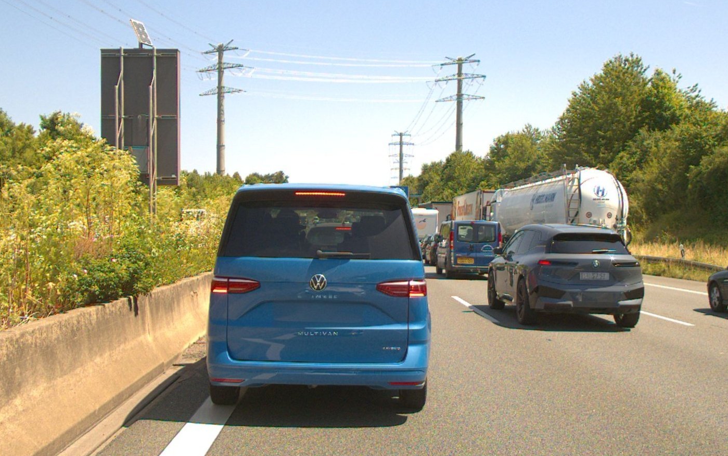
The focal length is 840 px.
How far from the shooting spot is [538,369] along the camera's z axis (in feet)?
31.2

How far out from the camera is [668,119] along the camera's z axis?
66.1 metres

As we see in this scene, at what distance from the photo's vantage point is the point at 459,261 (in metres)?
28.3

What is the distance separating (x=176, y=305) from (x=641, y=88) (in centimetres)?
6395

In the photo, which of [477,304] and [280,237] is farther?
[477,304]

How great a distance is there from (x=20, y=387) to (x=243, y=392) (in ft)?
8.09

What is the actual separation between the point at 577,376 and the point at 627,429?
2.54 m

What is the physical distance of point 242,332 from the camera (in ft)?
21.8

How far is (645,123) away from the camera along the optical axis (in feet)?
220

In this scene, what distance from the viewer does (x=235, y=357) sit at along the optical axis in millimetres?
6595

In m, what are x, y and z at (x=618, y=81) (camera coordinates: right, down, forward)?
(20.48, -11.21, 67.78)

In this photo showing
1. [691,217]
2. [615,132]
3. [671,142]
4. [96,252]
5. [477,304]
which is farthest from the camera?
[615,132]

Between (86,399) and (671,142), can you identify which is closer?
(86,399)

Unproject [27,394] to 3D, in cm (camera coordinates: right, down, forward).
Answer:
(-231, 108, 575)

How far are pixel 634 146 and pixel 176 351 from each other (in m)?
58.8

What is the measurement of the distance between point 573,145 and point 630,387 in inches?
2579

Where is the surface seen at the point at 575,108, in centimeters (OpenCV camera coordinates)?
(1912, -1027, 7620)

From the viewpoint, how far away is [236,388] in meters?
6.79

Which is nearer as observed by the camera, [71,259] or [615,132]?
[71,259]

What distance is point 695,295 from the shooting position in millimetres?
21818

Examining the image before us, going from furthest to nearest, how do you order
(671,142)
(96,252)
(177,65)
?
(671,142), (177,65), (96,252)

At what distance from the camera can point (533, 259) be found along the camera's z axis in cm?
1401

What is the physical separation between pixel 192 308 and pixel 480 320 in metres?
5.36
